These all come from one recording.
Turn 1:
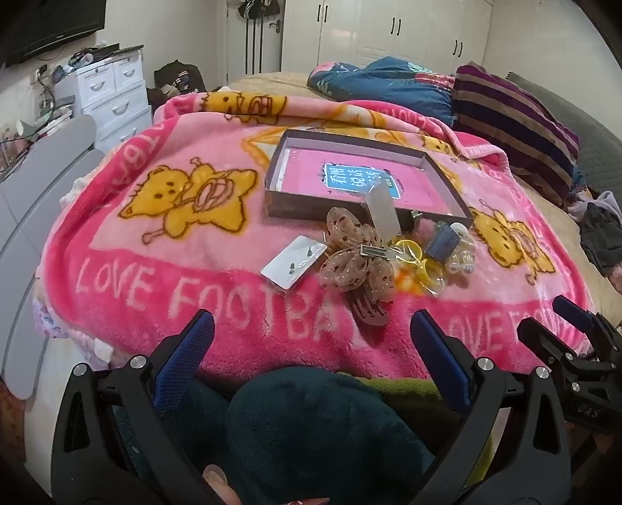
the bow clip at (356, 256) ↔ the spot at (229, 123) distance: 45.6 cm
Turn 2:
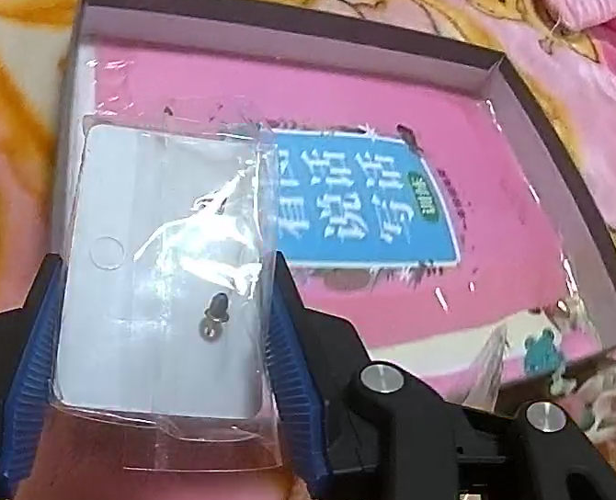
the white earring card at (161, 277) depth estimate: 12.3 cm
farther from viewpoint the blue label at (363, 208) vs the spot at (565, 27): The spot at (565, 27)
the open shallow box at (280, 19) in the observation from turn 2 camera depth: 31.8 cm
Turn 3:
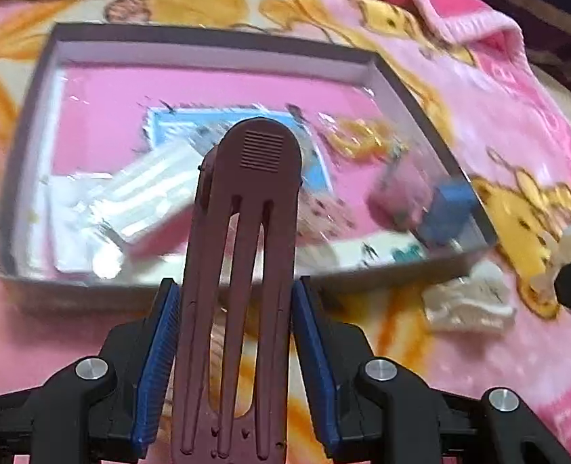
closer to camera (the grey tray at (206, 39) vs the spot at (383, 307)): The spot at (383, 307)
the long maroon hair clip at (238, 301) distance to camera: 11.3 cm
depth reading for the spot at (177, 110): 29.5 cm
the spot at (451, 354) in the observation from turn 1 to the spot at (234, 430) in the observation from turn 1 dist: 15.7 cm
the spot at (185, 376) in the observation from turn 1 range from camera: 7.4 cm
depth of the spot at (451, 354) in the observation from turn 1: 7.1 cm
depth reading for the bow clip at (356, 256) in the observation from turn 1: 22.1 cm
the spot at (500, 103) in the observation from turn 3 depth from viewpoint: 46.9 cm
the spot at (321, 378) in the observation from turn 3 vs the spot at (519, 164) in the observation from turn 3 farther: The spot at (519, 164) in the observation from turn 3
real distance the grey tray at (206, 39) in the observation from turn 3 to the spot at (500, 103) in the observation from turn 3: 37.6 cm
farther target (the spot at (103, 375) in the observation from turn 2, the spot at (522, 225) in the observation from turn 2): The spot at (522, 225) in the observation from turn 2
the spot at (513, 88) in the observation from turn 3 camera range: 54.0 cm
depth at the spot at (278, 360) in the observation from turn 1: 20.0 cm
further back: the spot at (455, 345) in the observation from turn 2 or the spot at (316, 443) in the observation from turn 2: The spot at (455, 345) in the observation from turn 2
